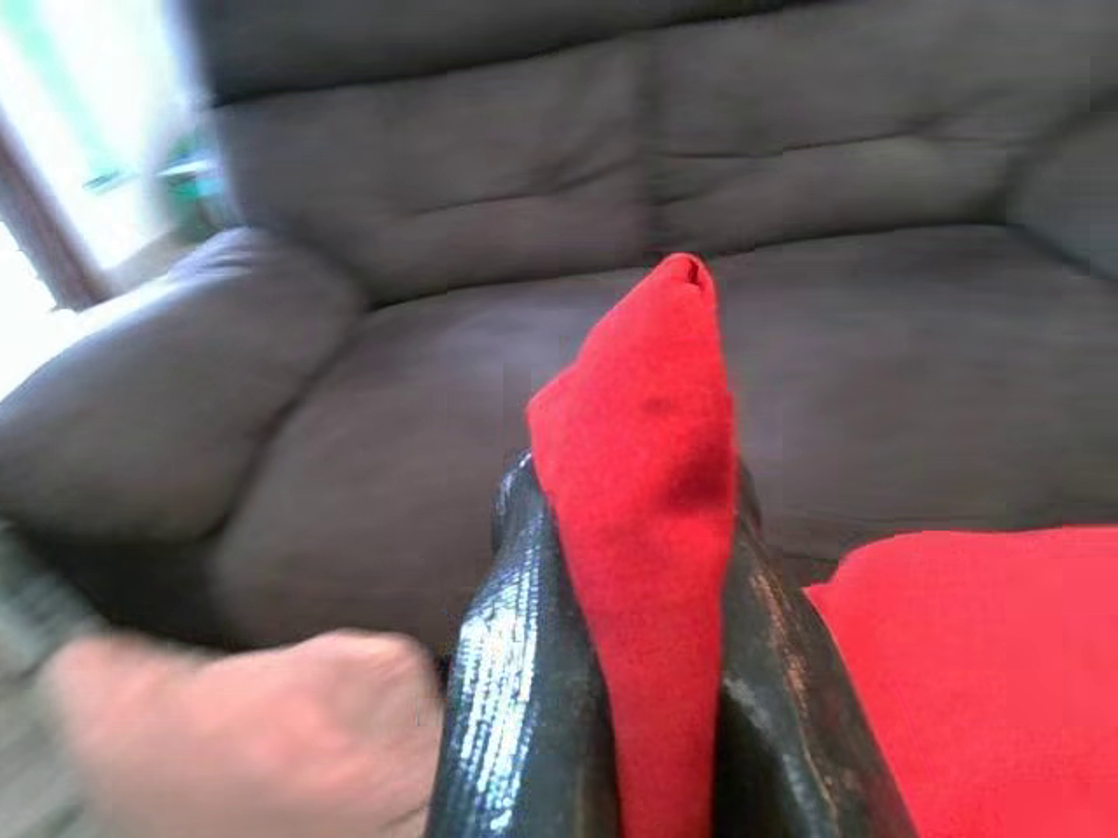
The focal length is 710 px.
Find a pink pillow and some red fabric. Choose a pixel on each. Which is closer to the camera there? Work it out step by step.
Pink pillow: pixel (301, 741), depth ≈ 67.0 cm
Red fabric: pixel (631, 426), depth ≈ 6.1 cm
Comparison: 6.1 < 67.0
Closer to the camera: red fabric
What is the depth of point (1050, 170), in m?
0.874
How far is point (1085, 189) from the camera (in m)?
0.827
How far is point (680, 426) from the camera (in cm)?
6.0
